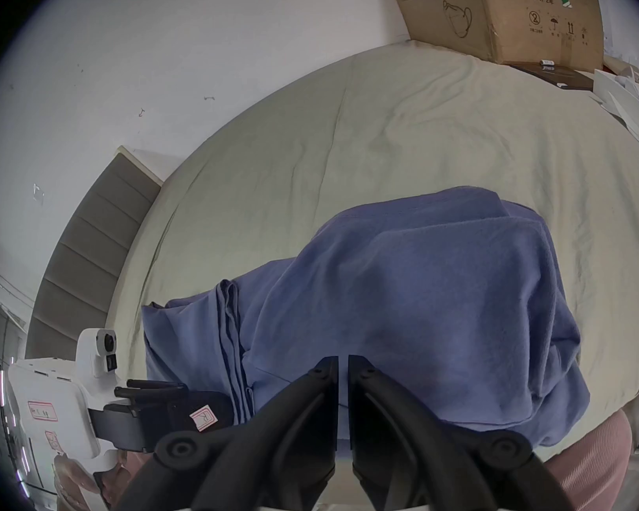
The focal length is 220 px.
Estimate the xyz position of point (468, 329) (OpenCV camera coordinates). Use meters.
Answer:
(0.075, 0.037, 0.092)

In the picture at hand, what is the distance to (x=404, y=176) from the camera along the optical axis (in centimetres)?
21.0

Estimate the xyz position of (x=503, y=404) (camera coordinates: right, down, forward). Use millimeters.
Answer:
(97, 79, 72)

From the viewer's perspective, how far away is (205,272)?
0.982 ft

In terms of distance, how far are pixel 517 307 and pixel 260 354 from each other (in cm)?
18.1

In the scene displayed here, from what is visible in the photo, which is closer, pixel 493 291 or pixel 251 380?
pixel 493 291

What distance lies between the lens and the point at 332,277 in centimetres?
15.5

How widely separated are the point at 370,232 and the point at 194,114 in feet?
3.847

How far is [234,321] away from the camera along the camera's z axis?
0.667 feet

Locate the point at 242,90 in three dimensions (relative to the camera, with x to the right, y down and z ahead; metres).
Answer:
(-0.368, -0.749, 0.807)

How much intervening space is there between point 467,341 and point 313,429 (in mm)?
85

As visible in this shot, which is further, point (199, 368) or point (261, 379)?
point (199, 368)

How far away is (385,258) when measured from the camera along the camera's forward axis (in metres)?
0.133

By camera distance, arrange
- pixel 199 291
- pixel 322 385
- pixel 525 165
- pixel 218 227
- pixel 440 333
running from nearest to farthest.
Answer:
pixel 322 385
pixel 440 333
pixel 525 165
pixel 199 291
pixel 218 227

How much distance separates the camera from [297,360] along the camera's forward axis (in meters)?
0.150

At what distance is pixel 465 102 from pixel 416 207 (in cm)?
24.2

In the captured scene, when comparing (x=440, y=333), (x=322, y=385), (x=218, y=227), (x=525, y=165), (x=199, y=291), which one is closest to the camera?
(x=322, y=385)

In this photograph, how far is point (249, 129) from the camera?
0.592 m

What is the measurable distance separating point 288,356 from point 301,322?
0.028 meters

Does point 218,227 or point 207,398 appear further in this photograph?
point 218,227

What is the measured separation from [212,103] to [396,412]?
121.9 centimetres

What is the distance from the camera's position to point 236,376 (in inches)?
6.92

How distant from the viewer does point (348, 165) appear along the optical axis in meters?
0.259
